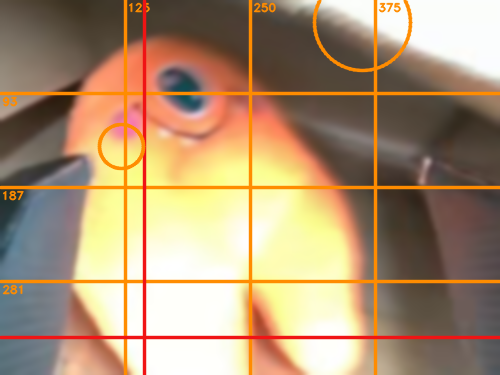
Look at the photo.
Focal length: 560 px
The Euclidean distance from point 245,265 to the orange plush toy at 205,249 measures 1.3 cm.
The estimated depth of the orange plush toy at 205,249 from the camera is 15.7 cm.
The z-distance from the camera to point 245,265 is 16.1 cm.
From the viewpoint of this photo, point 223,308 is 15.6 cm away.
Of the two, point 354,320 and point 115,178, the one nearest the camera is point 115,178.
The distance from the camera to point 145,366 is 14.8 cm.
